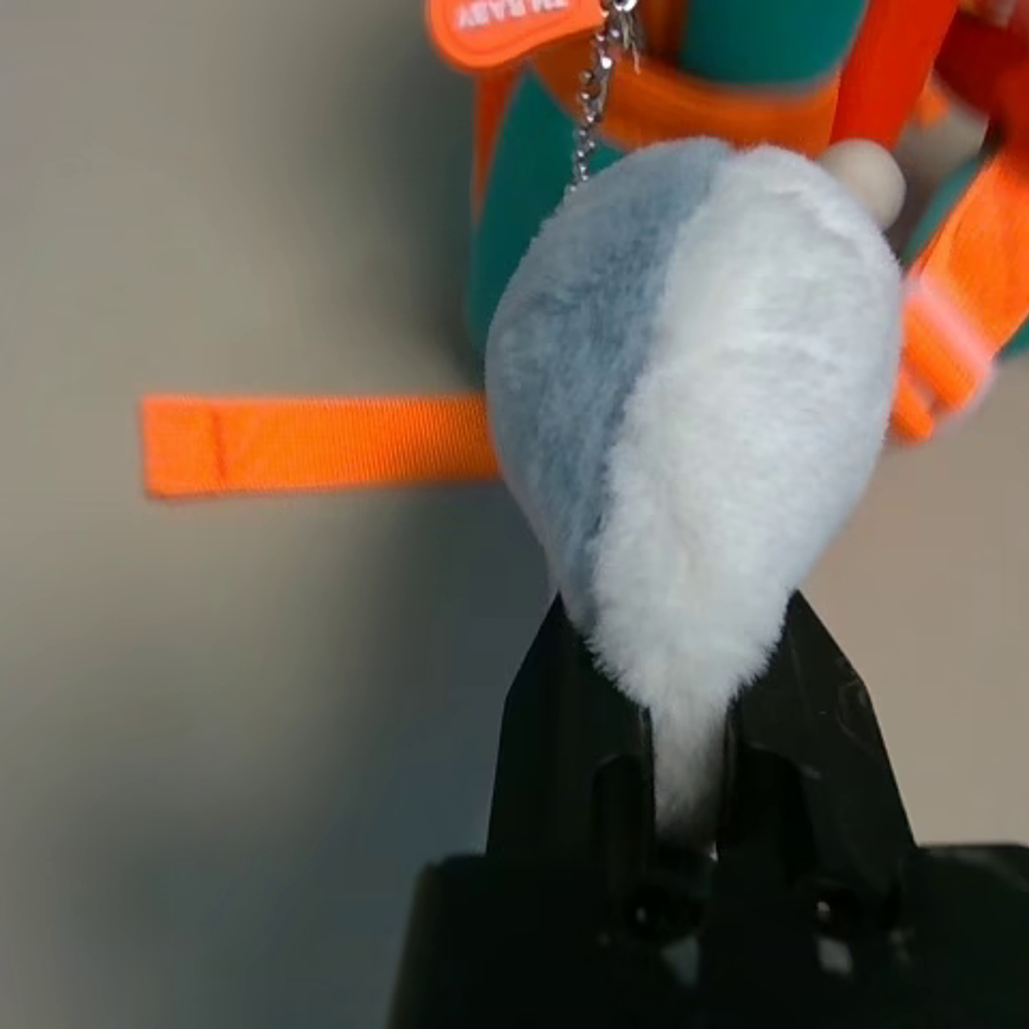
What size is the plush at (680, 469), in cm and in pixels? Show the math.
True size: about 6.8 cm
Endpoints: (653, 755), (713, 140)
Apparent size = sqrt((713 - 653)^2 + (755 - 140)^2) = 618 px
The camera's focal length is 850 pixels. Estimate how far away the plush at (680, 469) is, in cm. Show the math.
Depth = focal length * true size / apparent size = 850 * 6.8 / 618 = 9.4 cm
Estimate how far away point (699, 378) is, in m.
0.09
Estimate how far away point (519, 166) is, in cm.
16.9
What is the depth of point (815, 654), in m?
0.09
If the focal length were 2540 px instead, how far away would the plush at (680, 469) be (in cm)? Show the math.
Depth = focal length * true size / apparent size = 2540 * 6.8 / 618 = 27.9 cm
